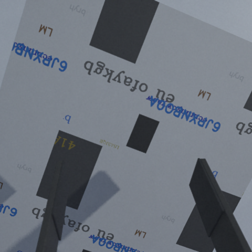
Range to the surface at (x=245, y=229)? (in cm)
Somewhere near 19.8 cm.
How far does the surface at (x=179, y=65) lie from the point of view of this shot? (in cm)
The depth is 16.8 cm.
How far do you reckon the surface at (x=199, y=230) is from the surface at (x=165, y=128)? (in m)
Estimated: 0.094 m.
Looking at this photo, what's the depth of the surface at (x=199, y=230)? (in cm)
Somewhere near 19.5 cm.
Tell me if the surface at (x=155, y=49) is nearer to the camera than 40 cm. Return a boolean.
true
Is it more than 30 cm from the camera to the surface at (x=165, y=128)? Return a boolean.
false
